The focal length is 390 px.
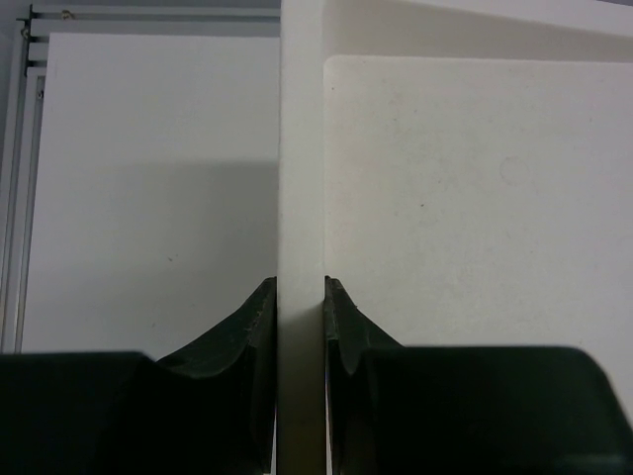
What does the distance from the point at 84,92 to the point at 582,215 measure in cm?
45.4

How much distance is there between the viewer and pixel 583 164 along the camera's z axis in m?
0.166

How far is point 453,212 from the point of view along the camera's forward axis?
6.28 inches

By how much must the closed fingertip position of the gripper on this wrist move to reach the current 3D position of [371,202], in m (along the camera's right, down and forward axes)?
(0.028, -0.033, 0.009)

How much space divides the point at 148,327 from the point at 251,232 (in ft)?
0.439

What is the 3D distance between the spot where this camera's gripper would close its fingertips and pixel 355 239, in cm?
2.8

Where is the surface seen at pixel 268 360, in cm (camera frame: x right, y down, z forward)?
(-1.0, 2.3, 7.3)

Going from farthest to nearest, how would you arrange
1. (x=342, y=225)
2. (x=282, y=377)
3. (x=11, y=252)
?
(x=11, y=252), (x=342, y=225), (x=282, y=377)

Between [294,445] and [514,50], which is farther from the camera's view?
[514,50]

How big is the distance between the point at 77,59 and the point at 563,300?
486 millimetres

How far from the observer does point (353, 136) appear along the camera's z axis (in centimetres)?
16.3

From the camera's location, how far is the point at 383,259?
154 mm

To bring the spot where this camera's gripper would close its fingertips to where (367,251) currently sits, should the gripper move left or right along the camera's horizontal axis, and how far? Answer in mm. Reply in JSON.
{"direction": "right", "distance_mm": 25}

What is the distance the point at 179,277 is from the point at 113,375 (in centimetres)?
36.8

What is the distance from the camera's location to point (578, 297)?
0.518 feet

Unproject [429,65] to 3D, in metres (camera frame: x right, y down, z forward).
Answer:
(0.048, -0.076, 0.169)

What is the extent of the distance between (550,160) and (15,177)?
0.465 metres

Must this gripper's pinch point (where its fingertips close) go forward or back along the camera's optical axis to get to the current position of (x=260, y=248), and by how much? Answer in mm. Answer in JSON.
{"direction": "forward", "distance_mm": 239}

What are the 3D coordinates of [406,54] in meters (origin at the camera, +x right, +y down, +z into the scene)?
(0.038, -0.080, 0.168)

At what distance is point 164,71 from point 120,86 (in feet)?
0.160

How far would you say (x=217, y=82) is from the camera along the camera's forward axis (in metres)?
0.414

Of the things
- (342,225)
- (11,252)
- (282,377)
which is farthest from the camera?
(11,252)

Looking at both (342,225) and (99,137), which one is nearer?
(342,225)

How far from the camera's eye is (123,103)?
403mm

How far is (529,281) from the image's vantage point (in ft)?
0.515

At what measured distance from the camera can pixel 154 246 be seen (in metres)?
0.382

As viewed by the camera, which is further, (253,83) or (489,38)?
(253,83)
